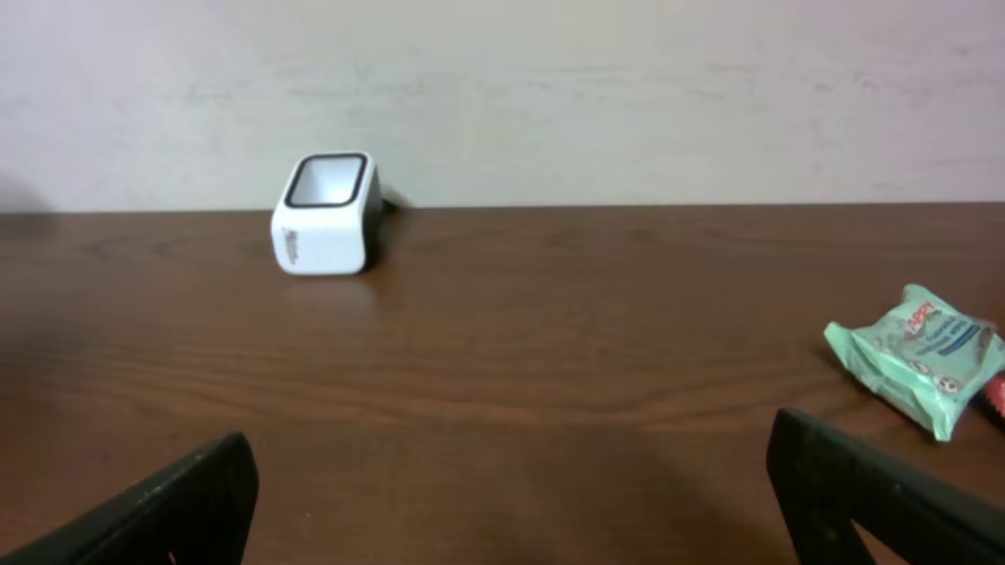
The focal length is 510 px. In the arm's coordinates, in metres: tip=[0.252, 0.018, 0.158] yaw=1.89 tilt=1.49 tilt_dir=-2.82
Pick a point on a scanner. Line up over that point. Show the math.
Scanner: at (327, 212)
Where the gripper would land: below the picture
Offset right in the picture ≈ -0.159 m
Offset up in the picture ≈ 0.362 m
Picture right, in the arm's axes = (cos(yaw), sin(yaw)) = (cos(1.89), sin(1.89)) = (-0.314, 0.949)
Picture up, in the arm's axes = (-sin(yaw), cos(yaw)) = (-0.949, -0.314)
Move = offset right × picture right + offset up × picture up = -0.159 × (-0.314, 0.949) + 0.362 × (-0.949, -0.314) = (-0.294, -0.265) m
Goal = tip + move = (0.252, 0.018) + (-0.294, -0.265) = (-0.042, -0.247) m
Length of the move = √((-0.294)² + (-0.265)²) = 0.396 m
Already lined up (within 0.02 m)? 0.396 ≥ 0.02, so no
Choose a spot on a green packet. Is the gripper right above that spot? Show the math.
Green packet: at (920, 353)
Where the gripper would land: below the picture
Offset right in the picture ≈ 0.254 m
Offset up in the picture ≈ 0.186 m
Picture right, in the arm's axes = (cos(yaw), sin(yaw)) = (cos(1.89), sin(1.89)) = (-0.314, 0.949)
Picture up, in the arm's axes = (-sin(yaw), cos(yaw)) = (-0.949, -0.314)
Move = offset right × picture right + offset up × picture up = 0.254 × (-0.314, 0.949) + 0.186 × (-0.949, -0.314) = (-0.256, 0.183) m
Goal = tip + move = (0.252, 0.018) + (-0.256, 0.183) = (-0.004, 0.201) m
Length of the move = √((-0.256)² + 0.183²) = 0.315 m
Lined up (within 0.02 m)? 0.315 ≥ 0.02, so no
